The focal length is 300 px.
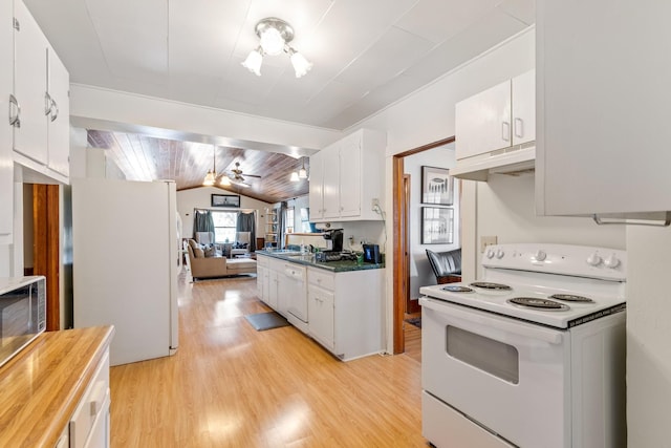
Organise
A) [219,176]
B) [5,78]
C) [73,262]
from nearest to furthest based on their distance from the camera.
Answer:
1. [5,78]
2. [73,262]
3. [219,176]

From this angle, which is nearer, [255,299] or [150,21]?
[150,21]

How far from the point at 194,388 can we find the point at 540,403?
227 cm

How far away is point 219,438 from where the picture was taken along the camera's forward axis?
179 centimetres

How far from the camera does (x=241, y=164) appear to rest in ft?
23.1

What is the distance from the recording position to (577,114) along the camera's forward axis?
0.68 metres

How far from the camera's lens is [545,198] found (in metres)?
0.73

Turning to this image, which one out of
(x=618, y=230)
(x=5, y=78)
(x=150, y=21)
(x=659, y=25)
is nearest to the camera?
(x=659, y=25)

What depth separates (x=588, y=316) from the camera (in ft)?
3.79

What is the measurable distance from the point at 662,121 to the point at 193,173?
9.16 metres

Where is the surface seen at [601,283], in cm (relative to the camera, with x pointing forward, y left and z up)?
(141, -123, -28)

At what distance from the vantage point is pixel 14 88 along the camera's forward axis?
107 centimetres

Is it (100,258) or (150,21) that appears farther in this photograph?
(100,258)

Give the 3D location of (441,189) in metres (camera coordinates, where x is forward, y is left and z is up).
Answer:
(4.49, -1.57, 0.51)

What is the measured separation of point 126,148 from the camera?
5.18m

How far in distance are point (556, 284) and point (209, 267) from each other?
6891mm

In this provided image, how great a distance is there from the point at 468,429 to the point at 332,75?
2.43 metres

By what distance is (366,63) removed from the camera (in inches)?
87.3

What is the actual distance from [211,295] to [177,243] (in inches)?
110

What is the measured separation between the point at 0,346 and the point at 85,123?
2.40m

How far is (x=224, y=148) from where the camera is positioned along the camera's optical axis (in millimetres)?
5703

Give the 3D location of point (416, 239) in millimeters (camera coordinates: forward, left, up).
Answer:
(4289, -1143, -221)

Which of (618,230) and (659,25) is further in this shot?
(618,230)
